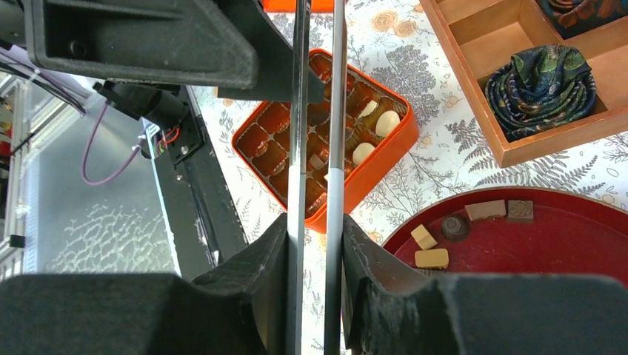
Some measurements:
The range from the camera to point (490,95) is 32.4 centimeters.
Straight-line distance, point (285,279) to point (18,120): 120.2 centimeters.
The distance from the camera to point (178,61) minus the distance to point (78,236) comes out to -49.5 centimeters.
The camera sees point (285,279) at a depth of 11.3 centimeters.
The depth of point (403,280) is 7.2 centimeters.
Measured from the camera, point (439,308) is 3.6 centimeters away.
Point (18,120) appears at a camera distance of 92.5 centimeters.
